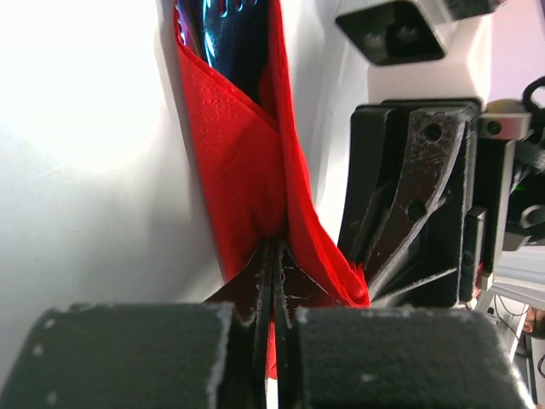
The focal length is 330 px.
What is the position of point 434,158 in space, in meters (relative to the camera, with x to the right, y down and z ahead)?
(0.068, -0.021, 0.141)

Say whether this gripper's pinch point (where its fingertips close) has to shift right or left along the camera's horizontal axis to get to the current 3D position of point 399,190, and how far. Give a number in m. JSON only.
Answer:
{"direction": "right", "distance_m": 0.058}

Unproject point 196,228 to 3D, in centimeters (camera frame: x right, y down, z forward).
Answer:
(-2.7, 0.7, 11.6)

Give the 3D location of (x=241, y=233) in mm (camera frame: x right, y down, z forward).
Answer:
(-13, 10, 127)

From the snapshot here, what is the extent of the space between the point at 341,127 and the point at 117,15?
0.572 ft

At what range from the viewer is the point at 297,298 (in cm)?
8.3

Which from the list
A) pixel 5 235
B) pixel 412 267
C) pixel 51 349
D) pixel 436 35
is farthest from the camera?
pixel 412 267

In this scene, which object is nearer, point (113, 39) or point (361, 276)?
point (113, 39)

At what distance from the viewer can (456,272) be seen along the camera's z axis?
6.35 inches

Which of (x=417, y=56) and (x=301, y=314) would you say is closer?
(x=301, y=314)

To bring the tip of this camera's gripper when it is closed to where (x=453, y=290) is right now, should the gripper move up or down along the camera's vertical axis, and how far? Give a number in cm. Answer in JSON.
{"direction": "down", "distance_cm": 2.4}

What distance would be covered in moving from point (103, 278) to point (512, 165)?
178mm

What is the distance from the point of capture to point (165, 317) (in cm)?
3.4

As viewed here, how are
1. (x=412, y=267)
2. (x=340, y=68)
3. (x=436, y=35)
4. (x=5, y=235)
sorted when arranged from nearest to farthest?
(x=5, y=235)
(x=436, y=35)
(x=412, y=267)
(x=340, y=68)

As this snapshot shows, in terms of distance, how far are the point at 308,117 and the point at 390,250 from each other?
0.080 metres

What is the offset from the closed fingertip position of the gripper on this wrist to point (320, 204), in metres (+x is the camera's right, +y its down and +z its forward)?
(0.032, -0.020, 0.076)

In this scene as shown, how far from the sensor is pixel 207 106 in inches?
3.79

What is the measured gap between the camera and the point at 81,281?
0.080 metres

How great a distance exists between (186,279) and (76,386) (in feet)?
0.294

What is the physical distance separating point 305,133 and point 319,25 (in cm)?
5.2

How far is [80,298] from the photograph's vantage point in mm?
81

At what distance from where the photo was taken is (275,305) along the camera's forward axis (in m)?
0.078

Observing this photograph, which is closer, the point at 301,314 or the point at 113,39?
the point at 301,314

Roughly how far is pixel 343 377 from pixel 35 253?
69 millimetres

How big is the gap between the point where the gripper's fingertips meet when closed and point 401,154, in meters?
0.078

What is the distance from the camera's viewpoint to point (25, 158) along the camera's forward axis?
0.062 m

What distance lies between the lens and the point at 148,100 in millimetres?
83
